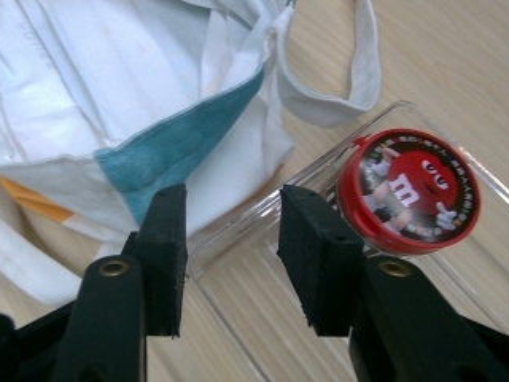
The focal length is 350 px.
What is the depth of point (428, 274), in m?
0.237
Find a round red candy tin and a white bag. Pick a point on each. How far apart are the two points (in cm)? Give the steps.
Round red candy tin: pixel (407, 194), depth ≈ 16.7 cm
White bag: pixel (116, 97), depth ≈ 27.4 cm
Gap across the image ≈ 18.5 cm
Depth gap = 27.4 − 16.7 = 10.7 cm
Straight-line distance = √(gap across the image² + depth gap²) = √(18.5² + 10.7²) = 21.4 cm
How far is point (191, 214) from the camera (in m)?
0.178
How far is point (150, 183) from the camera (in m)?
0.150
